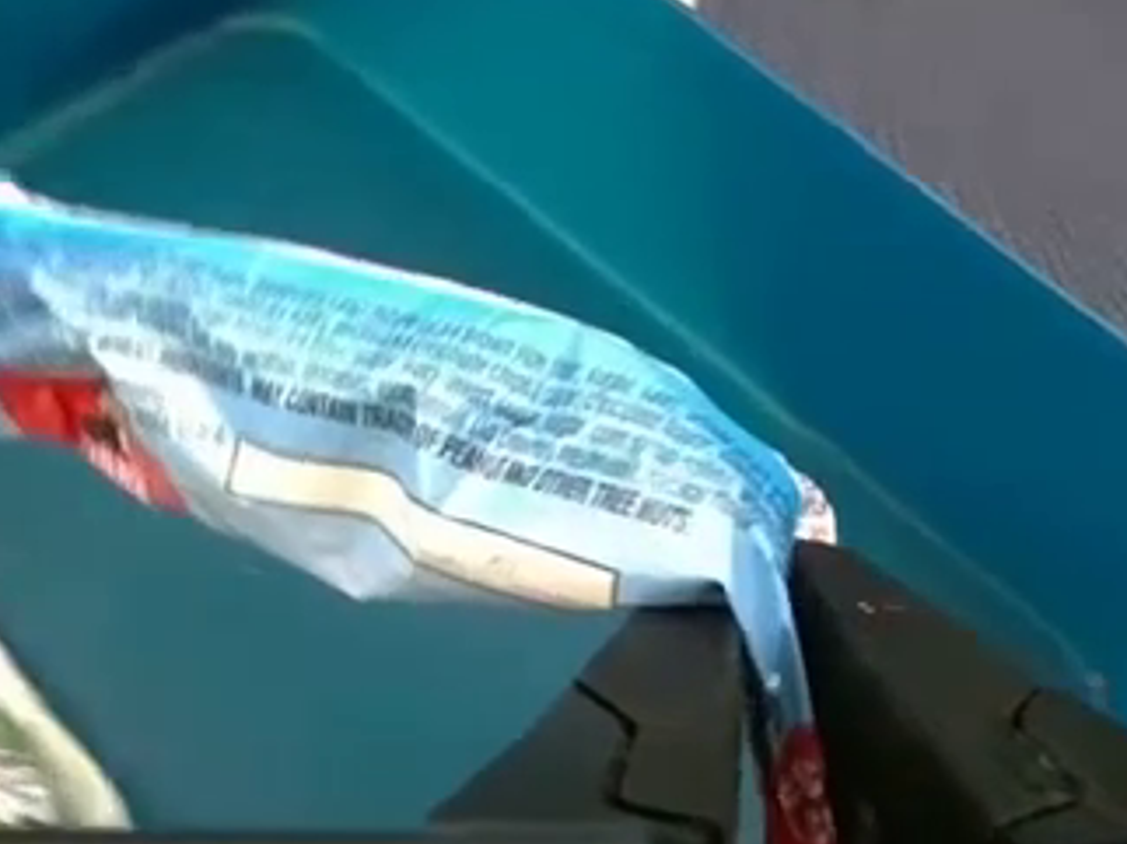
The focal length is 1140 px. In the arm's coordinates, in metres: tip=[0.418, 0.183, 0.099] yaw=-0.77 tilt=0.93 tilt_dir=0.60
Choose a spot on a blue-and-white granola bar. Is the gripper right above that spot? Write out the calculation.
Blue-and-white granola bar: at (397, 400)
Where the gripper would land: (754, 573)
Offset right in the image ≈ -0.035 m
Offset up in the image ≈ 0.008 m
Image right, in the arm's axes = (cos(yaw), sin(yaw)) = (cos(-0.77), sin(-0.77)) = (0.718, -0.696)
Image up, in the arm's axes = (-sin(yaw), cos(yaw)) = (0.696, 0.718)
Move = offset right × image right + offset up × image up = -0.035 × (0.718, -0.696) + 0.008 × (0.696, 0.718) = (-0.020, 0.030) m
Goal = tip + move = (0.418, 0.183) + (-0.020, 0.030) = (0.398, 0.213) m
Length of the move = √((-0.020)² + 0.030²) = 0.036 m
Lined up (within 0.02 m)? 0.036 ≥ 0.02, so no
